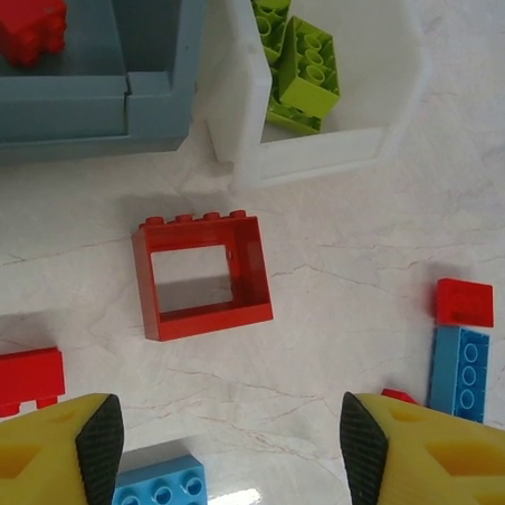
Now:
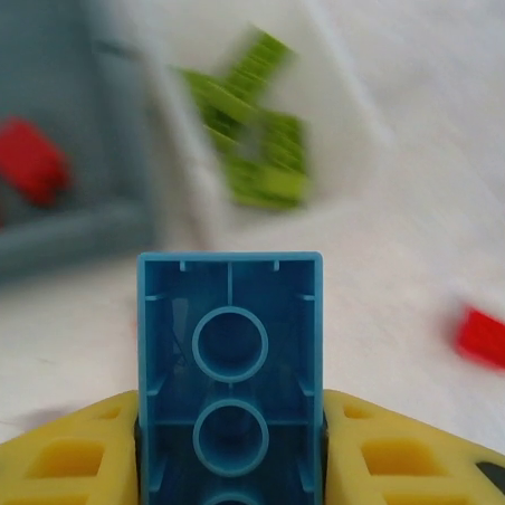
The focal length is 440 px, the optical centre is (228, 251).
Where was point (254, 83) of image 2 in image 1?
out of view
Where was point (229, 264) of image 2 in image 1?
moved
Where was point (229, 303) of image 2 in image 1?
moved
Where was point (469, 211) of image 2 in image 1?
[459, 171]
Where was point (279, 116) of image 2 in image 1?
[311, 26]
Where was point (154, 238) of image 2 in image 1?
[179, 128]
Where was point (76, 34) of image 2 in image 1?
out of view
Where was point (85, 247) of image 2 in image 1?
[97, 122]
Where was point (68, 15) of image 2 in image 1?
out of view
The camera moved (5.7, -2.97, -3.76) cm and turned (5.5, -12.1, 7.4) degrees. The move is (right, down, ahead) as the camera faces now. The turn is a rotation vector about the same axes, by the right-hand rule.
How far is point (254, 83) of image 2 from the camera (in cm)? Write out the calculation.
In image 1: out of view, so can't triangulate
Depth ≈ 29.5 cm
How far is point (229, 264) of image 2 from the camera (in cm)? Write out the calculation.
In image 1: it moved, so can't triangulate
Depth ≈ 7.8 cm
